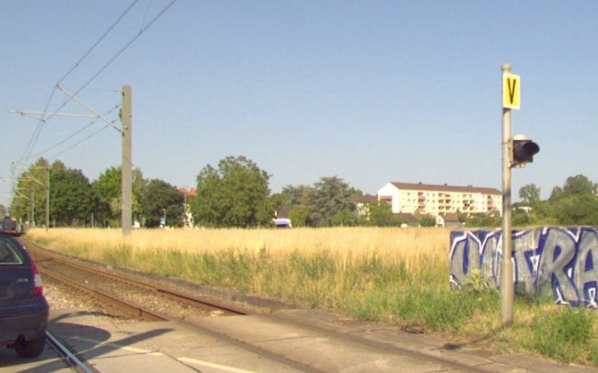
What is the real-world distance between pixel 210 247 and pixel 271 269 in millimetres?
4166

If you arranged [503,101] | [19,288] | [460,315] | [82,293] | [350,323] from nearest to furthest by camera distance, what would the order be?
[19,288]
[82,293]
[503,101]
[460,315]
[350,323]

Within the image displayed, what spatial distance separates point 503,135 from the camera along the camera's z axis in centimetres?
831

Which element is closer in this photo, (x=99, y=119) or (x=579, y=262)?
(x=579, y=262)

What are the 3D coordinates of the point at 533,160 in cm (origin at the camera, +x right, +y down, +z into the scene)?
(275, -30, 804)

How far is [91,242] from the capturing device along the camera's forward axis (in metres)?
36.6

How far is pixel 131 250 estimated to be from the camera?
82.2ft

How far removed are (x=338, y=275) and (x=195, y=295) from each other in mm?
5916

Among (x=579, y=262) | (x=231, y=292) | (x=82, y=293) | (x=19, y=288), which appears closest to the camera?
(x=19, y=288)

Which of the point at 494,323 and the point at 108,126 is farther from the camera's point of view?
the point at 108,126

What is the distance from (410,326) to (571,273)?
251 cm

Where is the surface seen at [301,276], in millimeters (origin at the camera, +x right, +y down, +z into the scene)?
(61, 1647, 13052)

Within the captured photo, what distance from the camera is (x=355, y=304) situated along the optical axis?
36.5 ft

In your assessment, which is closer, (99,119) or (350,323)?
(350,323)

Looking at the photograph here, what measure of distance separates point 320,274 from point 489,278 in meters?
3.23

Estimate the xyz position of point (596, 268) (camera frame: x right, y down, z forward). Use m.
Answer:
(4.14, 1.12, 9.45)

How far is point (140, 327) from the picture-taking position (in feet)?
34.3

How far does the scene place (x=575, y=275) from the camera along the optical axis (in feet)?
32.1

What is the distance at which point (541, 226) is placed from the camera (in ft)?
34.1

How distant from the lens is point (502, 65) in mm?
8334

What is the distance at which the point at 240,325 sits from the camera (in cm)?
1042

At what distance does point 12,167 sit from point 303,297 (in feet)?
194

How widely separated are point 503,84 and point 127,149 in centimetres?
2371
